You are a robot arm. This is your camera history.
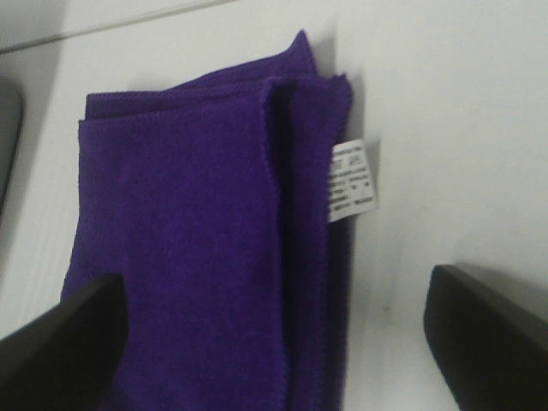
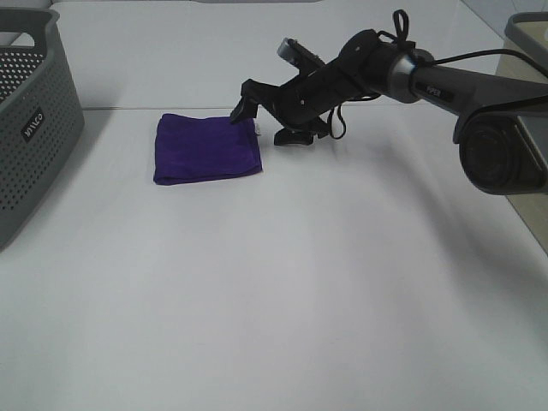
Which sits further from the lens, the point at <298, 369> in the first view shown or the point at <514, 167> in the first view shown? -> The point at <298, 369> in the first view shown.
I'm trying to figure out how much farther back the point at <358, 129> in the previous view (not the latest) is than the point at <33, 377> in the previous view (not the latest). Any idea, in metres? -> Around 0.100 m.
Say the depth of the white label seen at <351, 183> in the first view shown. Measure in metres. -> Around 0.167 m.
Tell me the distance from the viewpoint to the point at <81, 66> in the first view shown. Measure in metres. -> Around 0.326 m.
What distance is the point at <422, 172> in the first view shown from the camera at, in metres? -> Around 0.157 m.
